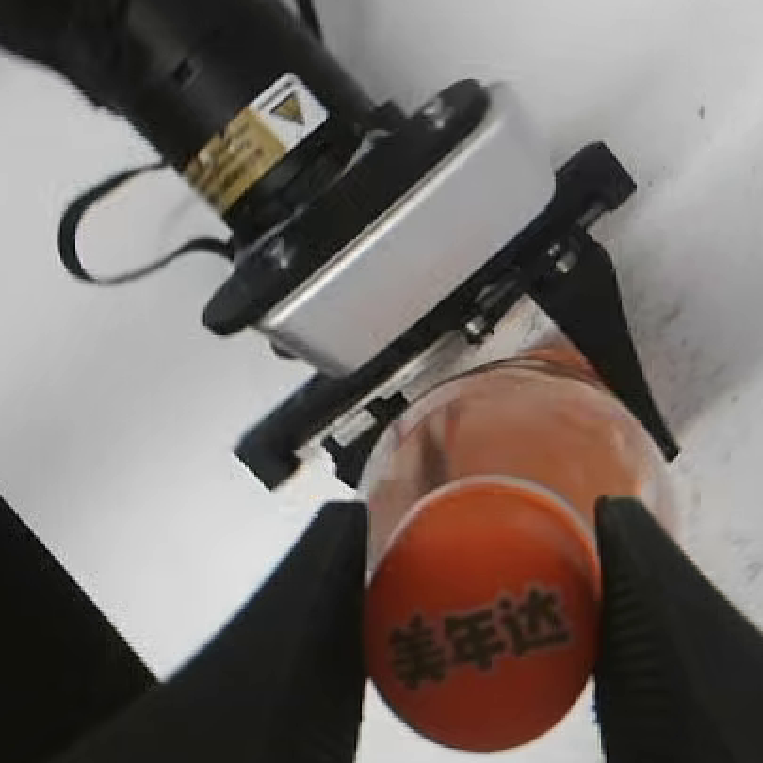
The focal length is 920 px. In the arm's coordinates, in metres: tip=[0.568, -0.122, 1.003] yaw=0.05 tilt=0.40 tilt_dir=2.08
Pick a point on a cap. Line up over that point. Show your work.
Cap: at (479, 639)
Going straight down, the gripper lands at: (485, 580)
Error right in the image ≈ 0.003 m
Error up in the image ≈ 0.000 m
Image right, in the arm's axes = (cos(yaw), sin(yaw)) = (cos(0.05), sin(0.05)) = (0.999, 0.050)
Image up, in the arm's axes = (-sin(yaw), cos(yaw)) = (-0.050, 0.999)
Move = error right × image right + error up × image up = 0.003 × (0.999, 0.050) + 0.000 × (-0.050, 0.999) = (0.003, 0.000) m
New position = tip + move = (0.568, -0.122) + (0.003, 0.000) = (0.571, -0.122) m
Distance to move = √(0.003² + 0.000²) = 0.003 m
Lined up to begin with (within 0.02 m)? 0.003 < 0.02, so yes
